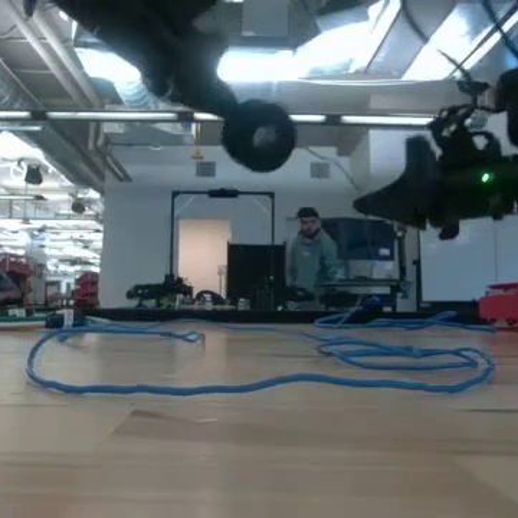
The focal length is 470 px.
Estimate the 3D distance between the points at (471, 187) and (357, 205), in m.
0.119
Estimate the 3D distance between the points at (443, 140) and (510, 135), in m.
0.059
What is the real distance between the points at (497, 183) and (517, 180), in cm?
1.6
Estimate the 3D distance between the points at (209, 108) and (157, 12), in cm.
9.2
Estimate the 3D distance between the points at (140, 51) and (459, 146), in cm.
31.7
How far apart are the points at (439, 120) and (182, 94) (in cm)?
26.6
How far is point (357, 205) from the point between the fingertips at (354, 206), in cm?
0.7
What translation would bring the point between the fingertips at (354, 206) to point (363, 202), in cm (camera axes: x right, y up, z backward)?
0.6, 0.3, 1.2
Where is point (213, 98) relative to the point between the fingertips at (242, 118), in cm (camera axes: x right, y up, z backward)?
-2.8, 1.0, 3.0
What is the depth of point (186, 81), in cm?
35.5
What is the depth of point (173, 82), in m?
0.354
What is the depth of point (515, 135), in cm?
45.9
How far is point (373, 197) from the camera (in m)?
0.517
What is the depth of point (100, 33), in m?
0.395
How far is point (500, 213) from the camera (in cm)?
45.9
